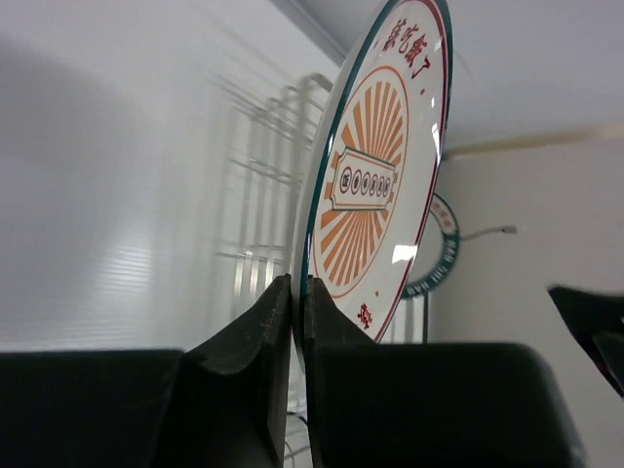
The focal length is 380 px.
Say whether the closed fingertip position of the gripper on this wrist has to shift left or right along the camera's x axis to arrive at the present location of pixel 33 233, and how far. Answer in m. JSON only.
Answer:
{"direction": "left", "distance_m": 0.198}

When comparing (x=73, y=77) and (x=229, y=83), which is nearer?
(x=73, y=77)

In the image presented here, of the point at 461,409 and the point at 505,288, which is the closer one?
the point at 461,409

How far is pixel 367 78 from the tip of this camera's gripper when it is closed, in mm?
87

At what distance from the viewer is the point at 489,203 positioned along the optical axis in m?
1.089

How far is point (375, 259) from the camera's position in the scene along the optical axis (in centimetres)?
23.2

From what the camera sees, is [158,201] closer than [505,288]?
Yes

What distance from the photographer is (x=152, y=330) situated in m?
0.351

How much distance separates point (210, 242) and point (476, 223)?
903 mm

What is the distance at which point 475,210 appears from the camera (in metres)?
1.110

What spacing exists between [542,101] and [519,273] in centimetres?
44.0

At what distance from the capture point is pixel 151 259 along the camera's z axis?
0.353 metres

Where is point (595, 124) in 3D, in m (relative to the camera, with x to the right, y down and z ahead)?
(0.666, -0.263, 0.901)

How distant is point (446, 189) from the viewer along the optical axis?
1.172 metres

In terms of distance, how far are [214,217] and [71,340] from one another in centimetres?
17.5

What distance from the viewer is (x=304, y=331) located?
8.9 cm

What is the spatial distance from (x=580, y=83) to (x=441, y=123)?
70.5 cm

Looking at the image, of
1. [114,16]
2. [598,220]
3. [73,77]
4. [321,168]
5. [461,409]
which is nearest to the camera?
[461,409]

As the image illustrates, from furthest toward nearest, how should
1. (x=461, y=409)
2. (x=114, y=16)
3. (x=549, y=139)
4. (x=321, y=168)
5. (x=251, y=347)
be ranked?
1. (x=549, y=139)
2. (x=114, y=16)
3. (x=321, y=168)
4. (x=251, y=347)
5. (x=461, y=409)

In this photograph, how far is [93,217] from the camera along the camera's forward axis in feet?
1.014

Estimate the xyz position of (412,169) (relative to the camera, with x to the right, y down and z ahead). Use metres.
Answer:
(0.061, -0.041, 0.240)

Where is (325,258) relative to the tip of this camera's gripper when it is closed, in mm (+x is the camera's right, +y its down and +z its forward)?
(11, -8, 20)

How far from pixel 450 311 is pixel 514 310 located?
0.168 m

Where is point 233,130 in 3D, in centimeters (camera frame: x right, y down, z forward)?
(-9.5, -12.0, 44.0)

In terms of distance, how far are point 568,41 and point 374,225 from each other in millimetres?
654

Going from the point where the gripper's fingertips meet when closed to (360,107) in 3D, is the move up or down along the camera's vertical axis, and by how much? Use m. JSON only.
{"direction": "up", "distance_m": 0.072}

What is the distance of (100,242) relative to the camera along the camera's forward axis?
31.4cm
